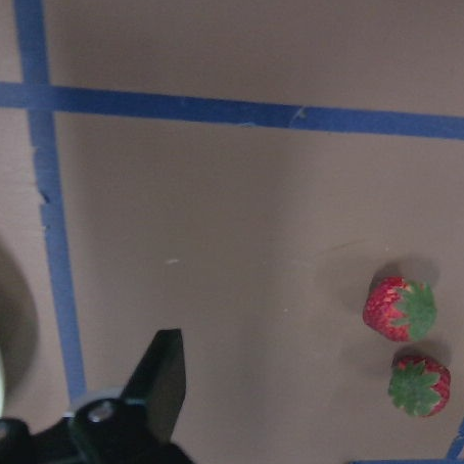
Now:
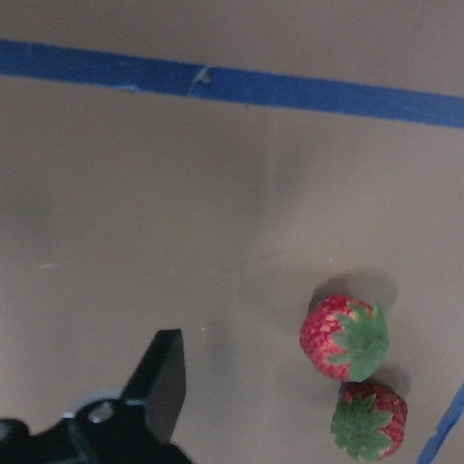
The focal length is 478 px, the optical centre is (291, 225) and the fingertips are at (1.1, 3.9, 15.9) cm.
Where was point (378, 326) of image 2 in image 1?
[429, 296]
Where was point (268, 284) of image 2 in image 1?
[338, 270]
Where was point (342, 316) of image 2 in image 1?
[400, 289]
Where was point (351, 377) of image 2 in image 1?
[409, 336]
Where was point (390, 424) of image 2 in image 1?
[439, 383]
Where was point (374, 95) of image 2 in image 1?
[421, 121]
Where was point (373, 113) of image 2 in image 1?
[420, 134]
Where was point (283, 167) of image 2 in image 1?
[354, 177]
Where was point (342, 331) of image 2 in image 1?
[402, 300]
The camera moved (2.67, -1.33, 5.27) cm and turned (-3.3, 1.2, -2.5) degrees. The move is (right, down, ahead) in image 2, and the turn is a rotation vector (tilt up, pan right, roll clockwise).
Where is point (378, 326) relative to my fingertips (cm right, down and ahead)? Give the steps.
In image 1: (429, 296)
Lens distortion: small
Corrected for the turn = (429, 296) rotated by (3.3, -1.2, 2.5) degrees = (415, 273)
Parallax in y = 273 - 326 = -53 px
Pixels from centre = 273 - 225 = 48 px
Depth = (focal length * move down - pixels from centre * move ahead) / parallax = (478 * (-1.33) - 48 * 5.27) / (-53) = (-635.74 - 252.96) / (-53) = -888.7 / (-53) = 16.8 cm
Right of the camera = (x - centre x) * depth / focal length = (378 - 291) * 16.8 / 478 = 3.1 cm
Down from the camera = (y - centre y) * depth / focal length = (326 - 225) * 16.8 / 478 = 3.5 cm
Offset = (right, down, depth) - fingertips = (3.1, 3.5, 16.8) - (1.1, 3.9, 15.9) = (2.0, -0.4, 0.9) cm
If I closed now, would that point be between the fingertips? maybe
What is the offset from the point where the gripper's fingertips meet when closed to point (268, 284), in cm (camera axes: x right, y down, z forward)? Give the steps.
In image 1: (338, 270)
Lens distortion: small
Corrected for the turn = (338, 270) rotated by (3.3, -1.2, 2.5) degrees = (326, 244)
Parallax in x = 326 - 268 = 58 px
Pixels from centre = 326 - 291 = 35 px
Depth = (focal length * move right - pixels from centre * move ahead) / parallax = (478 * 2.67 - 35 * 5.27) / 58 = (1276.26 - 184.45) / 58 = 1091.81 / 58 = 18.8 cm
Right of the camera = (x - centre x) * depth / focal length = (268 - 291) * 18.8 / 478 = -0.9 cm
Down from the camera = (y - centre y) * depth / focal length = (284 - 225) * 18.8 / 478 = 2.3 cm
Offset = (right, down, depth) - fingertips = (-0.9, 2.3, 18.8) - (1.1, 3.9, 15.9) = (-2.0, -1.6, 2.9) cm
If I closed now, would that point be between the fingertips? no
